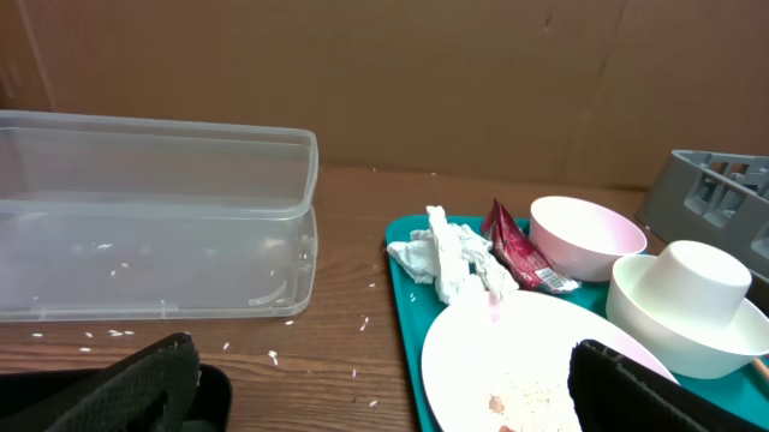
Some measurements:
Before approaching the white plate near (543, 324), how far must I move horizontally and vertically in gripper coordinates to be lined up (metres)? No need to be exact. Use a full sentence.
To line the gripper up with the white plate near (543, 324) in its own frame, it should move 0.13 m right and 0.15 m down.

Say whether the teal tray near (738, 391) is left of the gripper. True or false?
False

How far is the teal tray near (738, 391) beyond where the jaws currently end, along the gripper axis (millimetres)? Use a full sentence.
Along where the gripper points, the separation between its tips and the teal tray near (738, 391) is 145 mm.

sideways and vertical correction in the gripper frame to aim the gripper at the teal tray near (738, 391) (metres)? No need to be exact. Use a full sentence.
The in-plane displacement from the gripper axis to the teal tray near (738, 391) amounts to 0.28 m right and 0.19 m down.

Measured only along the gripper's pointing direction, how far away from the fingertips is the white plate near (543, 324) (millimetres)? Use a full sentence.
Moving straight along its axis, the tool tip reaches the level of the white plate near (543, 324) after 180 mm.

